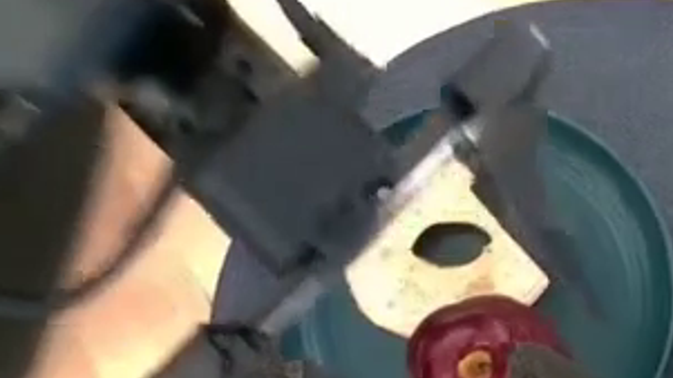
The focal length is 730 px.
(1) The teal plate at x=615, y=262 — depth?
Solution: 33.8 cm
(2) From the camera, how far is the spot at pixel x=642, y=285?
Solution: 32.8 cm
(3) Is the camera more than 50 cm away from the apple? Yes or no?
Solution: no
(4) Estimate how far the spot at pixel x=144, y=300 lies from the spot at pixel x=557, y=34 in the physical scene.
Solution: 29.7 cm
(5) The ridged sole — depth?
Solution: I can't find the ridged sole in this picture.
